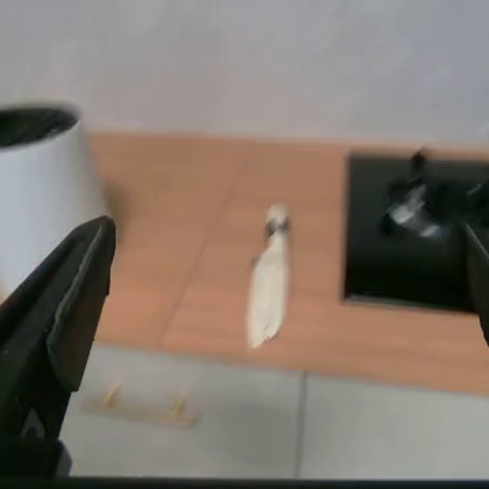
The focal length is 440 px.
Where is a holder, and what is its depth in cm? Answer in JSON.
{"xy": [23, 190], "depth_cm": 44.6}
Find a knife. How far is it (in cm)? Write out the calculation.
Position in the image: (269, 277)
Endpoints: (251, 274), (289, 279)
Size in the image = √((289 − 251)² + (279 − 274)²) = 38 px
Actual size ≈ 4.4 cm
Depth = focal length × actual size ÷ size in the image = 440 × 4.4 ÷ 38 = 50.9 cm
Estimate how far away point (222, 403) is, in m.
0.43
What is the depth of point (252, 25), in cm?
83.3
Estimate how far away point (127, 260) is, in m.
0.56
